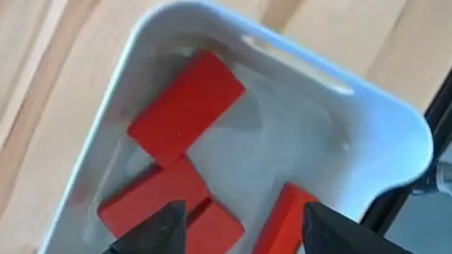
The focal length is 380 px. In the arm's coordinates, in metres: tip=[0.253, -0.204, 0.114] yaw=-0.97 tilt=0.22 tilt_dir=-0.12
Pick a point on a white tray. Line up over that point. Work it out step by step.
White tray: pixel (377, 127)
Spot straight below the gripper: (202, 148)
Error right in the image ≈ 0.084 m
Error up in the image ≈ 0.018 m
Image right, in the arm's axes = (cos(yaw), sin(yaw)) = (cos(-0.97), sin(-0.97)) = (0.565, -0.825)
Image up, in the arm's axes = (-sin(yaw), cos(yaw)) = (0.825, 0.565)
Move = error right × image right + error up × image up = 0.084 × (0.565, -0.825) + 0.018 × (0.825, 0.565) = (0.062, -0.059) m
Target = tip + move = (0.253, -0.204) + (0.062, -0.059) = (0.315, -0.263) m
Distance to move = √(0.062² + (-0.059)²) = 0.086 m
Lined up before the move (within 0.02 m)? 0.086 ≥ 0.02, so no
